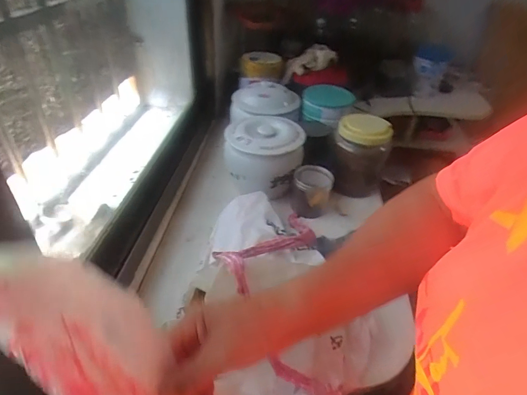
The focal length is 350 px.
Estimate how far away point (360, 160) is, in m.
0.771
